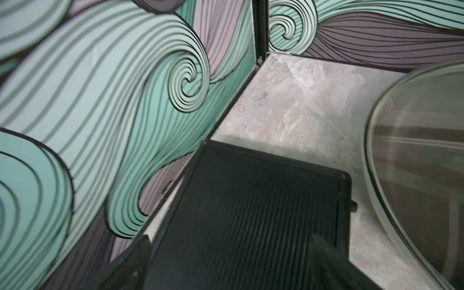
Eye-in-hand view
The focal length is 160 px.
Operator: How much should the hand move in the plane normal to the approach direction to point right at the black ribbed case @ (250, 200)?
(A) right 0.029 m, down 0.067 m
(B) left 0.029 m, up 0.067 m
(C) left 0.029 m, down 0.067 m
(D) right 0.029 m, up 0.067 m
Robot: A
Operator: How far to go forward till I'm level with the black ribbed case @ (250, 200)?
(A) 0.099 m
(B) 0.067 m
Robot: A
